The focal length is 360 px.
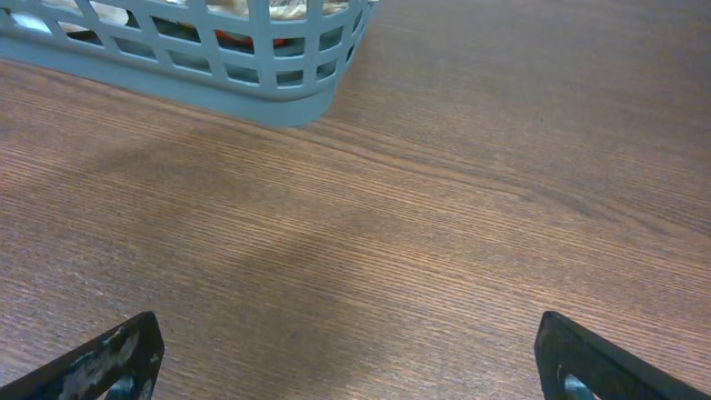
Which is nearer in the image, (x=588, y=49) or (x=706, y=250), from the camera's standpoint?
(x=706, y=250)

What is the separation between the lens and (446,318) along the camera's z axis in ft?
0.66

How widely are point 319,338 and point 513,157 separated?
0.20 m

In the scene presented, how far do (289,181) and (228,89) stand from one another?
76mm

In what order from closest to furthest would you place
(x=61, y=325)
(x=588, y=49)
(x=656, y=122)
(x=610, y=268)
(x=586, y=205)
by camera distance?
(x=61, y=325) < (x=610, y=268) < (x=586, y=205) < (x=656, y=122) < (x=588, y=49)

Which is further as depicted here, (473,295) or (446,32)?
(446,32)

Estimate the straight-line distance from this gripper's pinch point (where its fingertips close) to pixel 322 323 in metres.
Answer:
0.11

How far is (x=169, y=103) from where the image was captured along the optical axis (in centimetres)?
27.2

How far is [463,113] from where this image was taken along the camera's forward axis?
30.0 cm

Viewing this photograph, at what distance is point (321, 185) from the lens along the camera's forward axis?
0.24m

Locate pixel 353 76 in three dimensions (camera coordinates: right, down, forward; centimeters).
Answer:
(0.1, -10.7, 31.3)

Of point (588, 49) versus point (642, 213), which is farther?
point (588, 49)

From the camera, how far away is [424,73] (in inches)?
12.77

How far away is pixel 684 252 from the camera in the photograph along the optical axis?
244 mm

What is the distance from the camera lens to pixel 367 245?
22.3cm

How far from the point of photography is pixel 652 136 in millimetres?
310

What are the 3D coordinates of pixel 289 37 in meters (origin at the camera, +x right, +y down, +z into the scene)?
(-0.034, -0.088, 0.197)

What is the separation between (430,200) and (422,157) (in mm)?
39

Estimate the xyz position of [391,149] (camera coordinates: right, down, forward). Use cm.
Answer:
(2.9, -3.7, 27.0)

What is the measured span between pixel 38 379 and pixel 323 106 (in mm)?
237

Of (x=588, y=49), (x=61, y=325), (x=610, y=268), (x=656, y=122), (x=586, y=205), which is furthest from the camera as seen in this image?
(x=588, y=49)

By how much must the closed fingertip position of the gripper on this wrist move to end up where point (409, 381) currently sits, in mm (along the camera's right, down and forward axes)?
(29, 58, 88)

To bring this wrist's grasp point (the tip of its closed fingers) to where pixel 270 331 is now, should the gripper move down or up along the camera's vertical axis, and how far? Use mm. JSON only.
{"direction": "down", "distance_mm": 35}

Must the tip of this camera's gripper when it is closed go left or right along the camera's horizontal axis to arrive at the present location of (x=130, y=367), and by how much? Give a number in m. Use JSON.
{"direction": "left", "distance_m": 0.049}

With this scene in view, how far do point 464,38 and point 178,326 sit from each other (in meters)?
0.36

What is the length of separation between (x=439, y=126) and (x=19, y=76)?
1.068ft

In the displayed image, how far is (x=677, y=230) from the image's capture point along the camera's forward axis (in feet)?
0.83
